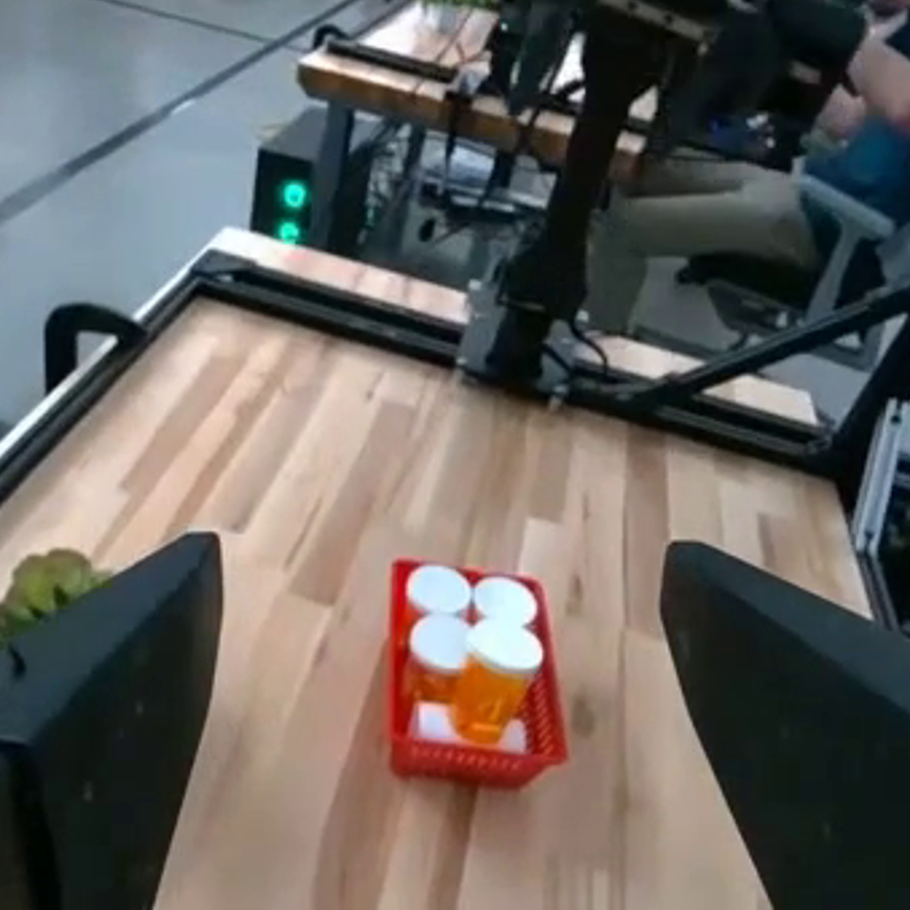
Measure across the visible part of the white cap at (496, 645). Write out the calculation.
Real size ≈ 4.6 cm
Endpoints: (468, 636), (541, 660)
Size in the image = √((541 - 468)² + (660 - 636)²) = 77 px
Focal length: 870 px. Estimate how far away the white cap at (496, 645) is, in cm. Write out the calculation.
Distance from the camera = focal length × real size / size in the image = 870 × 4.6 / 77 = 52.0 cm
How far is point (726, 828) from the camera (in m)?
0.574
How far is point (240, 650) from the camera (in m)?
0.616
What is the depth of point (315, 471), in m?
0.786
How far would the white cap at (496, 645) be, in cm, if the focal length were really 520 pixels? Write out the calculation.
Distance from the camera = focal length × real size / size in the image = 520 × 4.6 / 77 = 31.1 cm
